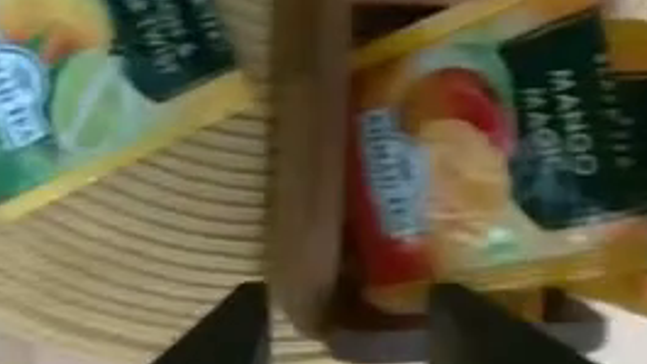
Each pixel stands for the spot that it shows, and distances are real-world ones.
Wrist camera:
distance from the spot at pixel (582, 89) to the spot at pixel (147, 152) is roughly 115 mm
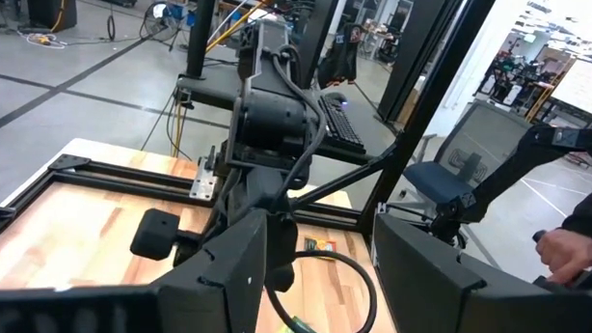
distance from the spot at pixel (355, 313) to the spot at pixel (171, 28) is roughly 5228 mm
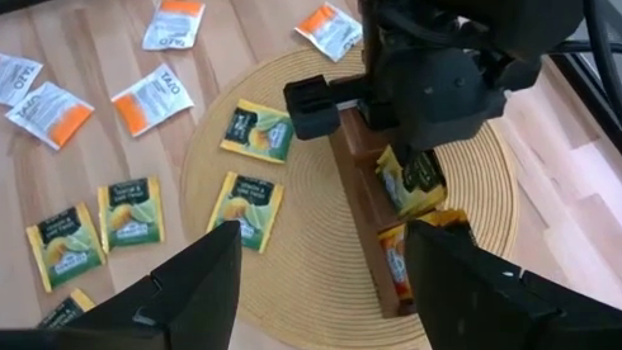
distance from the spot at pixel (306, 90) to the spot at pixel (455, 107) is roughly 109 mm
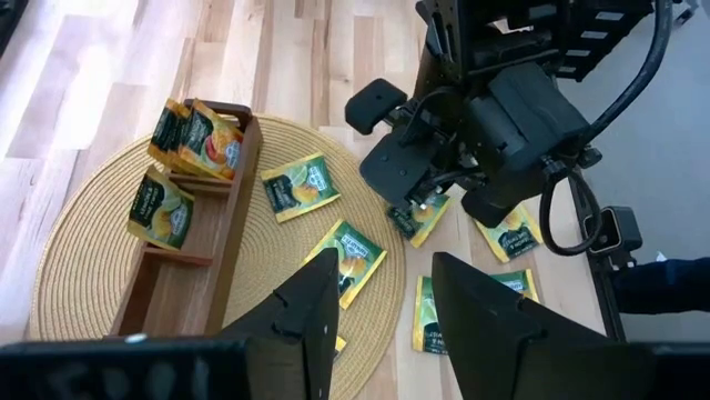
distance from the spot at pixel (154, 177) to the spot at pixel (108, 235) is roughly 105 mm
